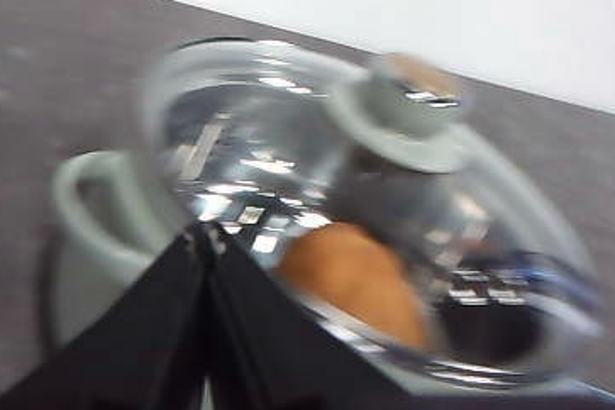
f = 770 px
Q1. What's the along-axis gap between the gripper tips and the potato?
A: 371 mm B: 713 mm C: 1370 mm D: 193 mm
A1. D

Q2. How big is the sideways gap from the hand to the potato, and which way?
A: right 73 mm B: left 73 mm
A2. A

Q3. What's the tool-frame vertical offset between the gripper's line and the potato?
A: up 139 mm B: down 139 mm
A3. B

